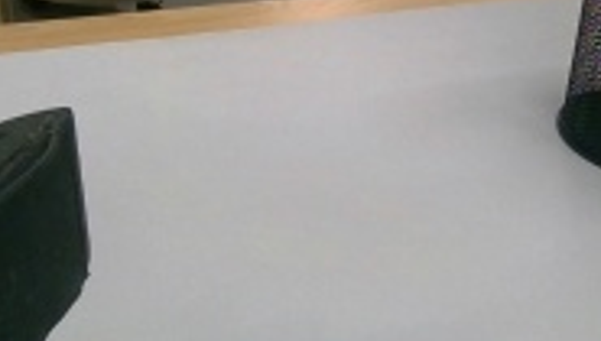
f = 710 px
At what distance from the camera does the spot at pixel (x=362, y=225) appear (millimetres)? Roughly 284mm.
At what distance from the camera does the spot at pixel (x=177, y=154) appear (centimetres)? Roughly 32.4cm.
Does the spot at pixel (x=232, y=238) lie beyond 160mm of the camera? Yes.
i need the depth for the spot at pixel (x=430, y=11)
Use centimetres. Roughly 48.2cm.
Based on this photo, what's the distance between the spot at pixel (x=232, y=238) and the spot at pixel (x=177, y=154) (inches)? Roughly 2.6in.
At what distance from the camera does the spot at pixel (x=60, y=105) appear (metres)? Roughly 0.358m.
